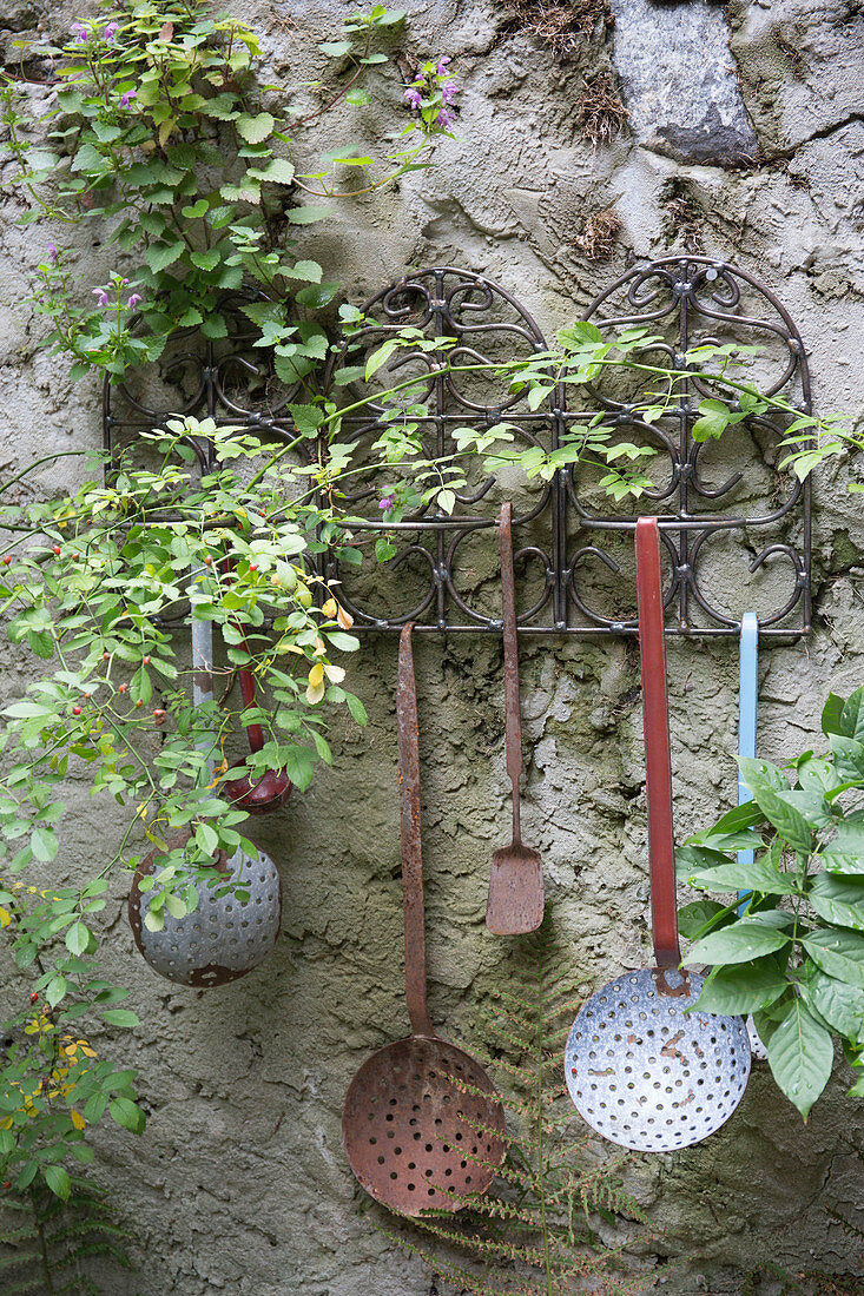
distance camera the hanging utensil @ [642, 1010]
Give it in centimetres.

about 83.1 centimetres

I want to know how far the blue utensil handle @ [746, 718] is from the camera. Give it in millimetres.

about 837 millimetres

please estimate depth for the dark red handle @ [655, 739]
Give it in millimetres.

about 780 millimetres

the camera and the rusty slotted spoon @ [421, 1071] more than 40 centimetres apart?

yes

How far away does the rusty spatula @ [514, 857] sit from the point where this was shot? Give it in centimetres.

about 89.5 centimetres

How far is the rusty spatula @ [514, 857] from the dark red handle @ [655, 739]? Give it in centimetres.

about 16.5 centimetres

